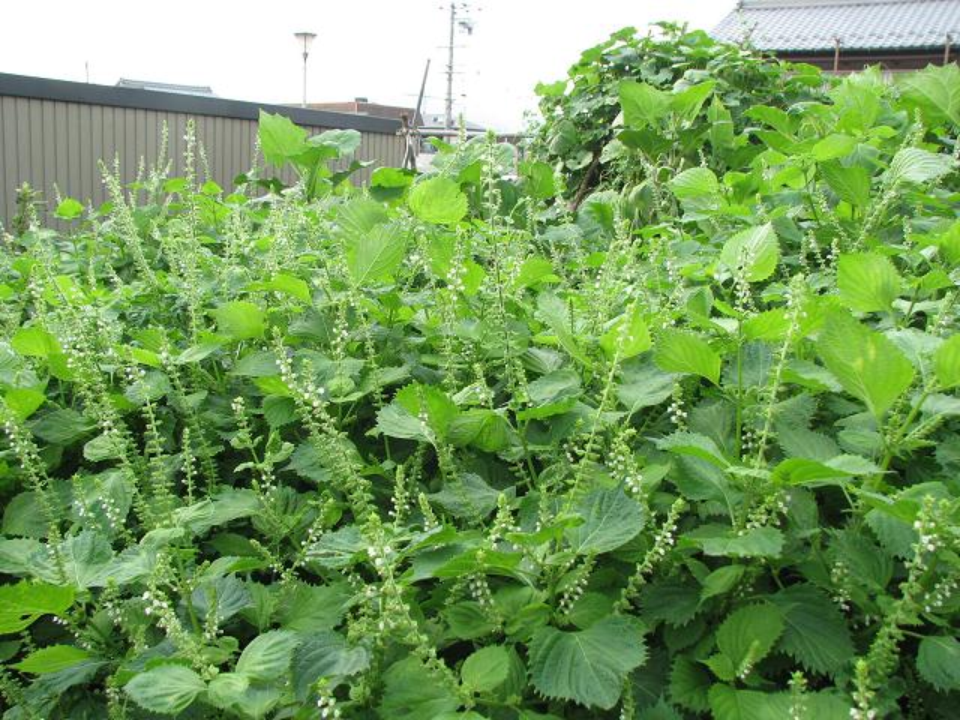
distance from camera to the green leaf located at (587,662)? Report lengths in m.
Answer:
1.30 m.
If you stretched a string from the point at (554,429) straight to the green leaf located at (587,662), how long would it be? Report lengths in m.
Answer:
0.23 m.
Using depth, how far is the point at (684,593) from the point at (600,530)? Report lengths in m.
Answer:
0.10 m.
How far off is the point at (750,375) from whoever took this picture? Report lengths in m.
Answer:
1.42 m.
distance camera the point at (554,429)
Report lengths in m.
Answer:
1.42 m.
